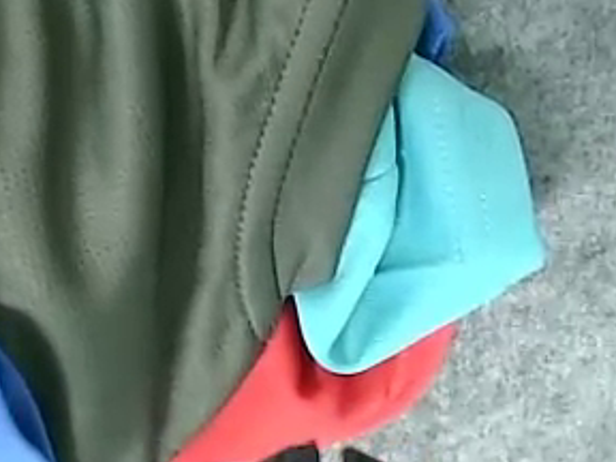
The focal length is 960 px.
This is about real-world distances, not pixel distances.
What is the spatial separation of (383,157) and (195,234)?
4.3 cm

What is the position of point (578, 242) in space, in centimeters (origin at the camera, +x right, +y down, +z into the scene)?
(6.5, 0.3, 23.0)

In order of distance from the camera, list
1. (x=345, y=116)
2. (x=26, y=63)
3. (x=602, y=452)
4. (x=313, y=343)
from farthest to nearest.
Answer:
1. (x=602, y=452)
2. (x=313, y=343)
3. (x=345, y=116)
4. (x=26, y=63)

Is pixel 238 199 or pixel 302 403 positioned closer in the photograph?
pixel 238 199

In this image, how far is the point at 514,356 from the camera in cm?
23.5

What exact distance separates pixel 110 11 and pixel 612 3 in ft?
0.382

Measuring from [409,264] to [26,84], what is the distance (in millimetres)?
85

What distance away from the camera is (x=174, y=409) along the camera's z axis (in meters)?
0.215

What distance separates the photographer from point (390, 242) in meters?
0.209

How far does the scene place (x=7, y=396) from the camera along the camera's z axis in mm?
166

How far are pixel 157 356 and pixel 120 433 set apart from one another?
17 millimetres

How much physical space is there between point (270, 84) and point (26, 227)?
0.167 ft

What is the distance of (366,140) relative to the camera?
0.195 meters

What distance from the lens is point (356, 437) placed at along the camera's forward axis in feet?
0.805

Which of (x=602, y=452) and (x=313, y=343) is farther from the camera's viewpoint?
(x=602, y=452)

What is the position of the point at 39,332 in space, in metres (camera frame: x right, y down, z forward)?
(-0.047, 0.018, 0.174)

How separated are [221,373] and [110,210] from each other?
0.176ft

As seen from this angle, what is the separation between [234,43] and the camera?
0.594 ft

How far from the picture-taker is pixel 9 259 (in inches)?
6.62

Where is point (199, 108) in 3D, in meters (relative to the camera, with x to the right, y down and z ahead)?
(-0.020, -0.023, 0.183)

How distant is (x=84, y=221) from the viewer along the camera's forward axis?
0.569ft

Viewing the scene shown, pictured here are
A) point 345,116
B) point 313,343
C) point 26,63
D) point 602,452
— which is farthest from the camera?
point 602,452
